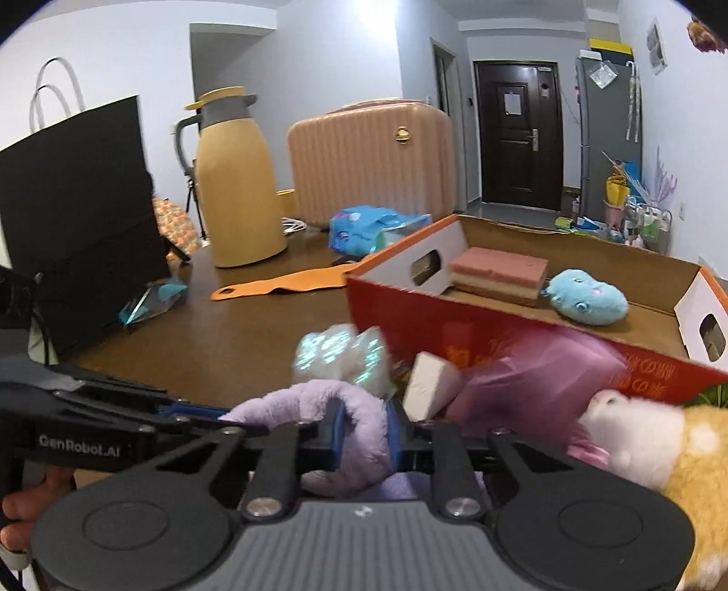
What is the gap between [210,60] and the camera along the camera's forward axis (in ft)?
9.444

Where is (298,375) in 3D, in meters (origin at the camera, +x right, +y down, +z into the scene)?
(-0.044, 0.031, 0.218)

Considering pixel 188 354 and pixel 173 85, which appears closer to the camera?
pixel 188 354

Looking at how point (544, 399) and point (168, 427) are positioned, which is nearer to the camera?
point (168, 427)

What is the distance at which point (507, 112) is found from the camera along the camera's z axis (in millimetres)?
3525

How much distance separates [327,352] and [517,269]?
0.781 feet

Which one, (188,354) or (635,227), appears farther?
(635,227)

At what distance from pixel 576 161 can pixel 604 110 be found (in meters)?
1.803

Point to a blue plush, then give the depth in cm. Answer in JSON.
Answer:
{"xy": [587, 296], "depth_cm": 26.8}

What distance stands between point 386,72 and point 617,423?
117.21 inches

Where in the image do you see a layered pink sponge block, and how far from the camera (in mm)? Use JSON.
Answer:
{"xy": [500, 272], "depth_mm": 331}

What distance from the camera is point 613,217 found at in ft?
6.311

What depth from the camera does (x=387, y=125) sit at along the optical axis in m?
0.480

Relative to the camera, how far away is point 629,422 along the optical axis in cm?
12.7

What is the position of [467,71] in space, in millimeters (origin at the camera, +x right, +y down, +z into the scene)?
(1348, -3381, 3366)

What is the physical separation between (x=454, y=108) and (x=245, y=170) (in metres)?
3.845

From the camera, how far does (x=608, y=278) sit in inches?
12.34

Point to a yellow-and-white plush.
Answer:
(659, 450)

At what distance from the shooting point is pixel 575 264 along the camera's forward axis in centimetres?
33.3

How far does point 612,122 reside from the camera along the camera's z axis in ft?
5.858
